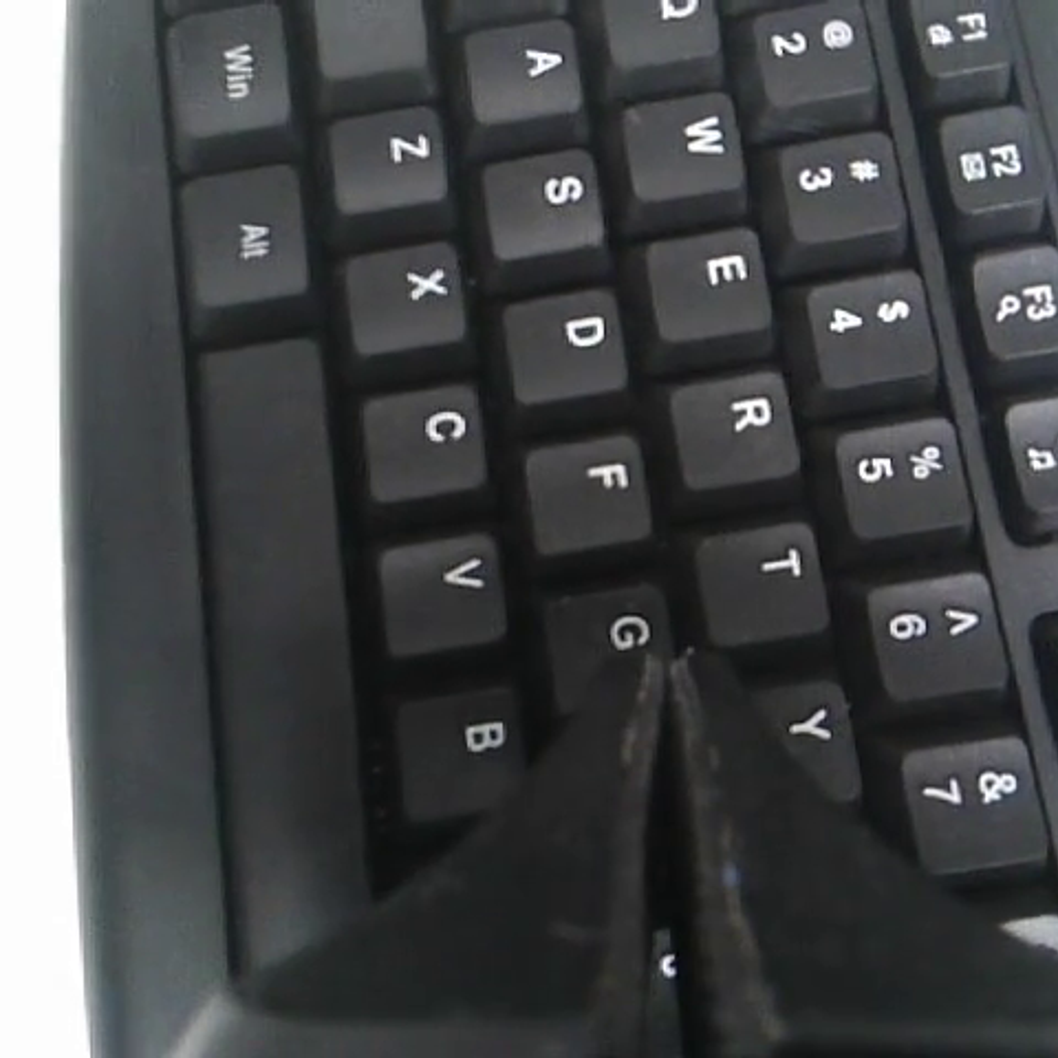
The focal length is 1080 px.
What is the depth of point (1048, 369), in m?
0.13
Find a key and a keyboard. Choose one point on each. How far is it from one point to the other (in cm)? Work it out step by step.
Key: pixel (243, 219), depth ≈ 14.1 cm
Keyboard: pixel (523, 342), depth ≈ 13.5 cm
Gap across the image ≈ 4.0 cm
Depth gap = 14.1 − 13.5 = 0.6 cm
Straight-line distance = √(gap across the image² + depth gap²) = √(4.0² + 0.6²) = 4.0 cm
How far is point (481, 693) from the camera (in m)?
0.13
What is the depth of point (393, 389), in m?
0.14
